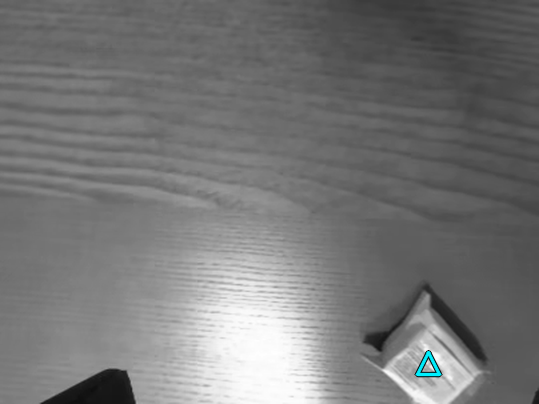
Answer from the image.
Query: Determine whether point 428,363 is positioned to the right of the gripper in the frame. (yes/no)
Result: Yes
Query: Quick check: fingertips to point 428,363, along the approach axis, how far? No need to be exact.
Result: Approximately 14 centimeters
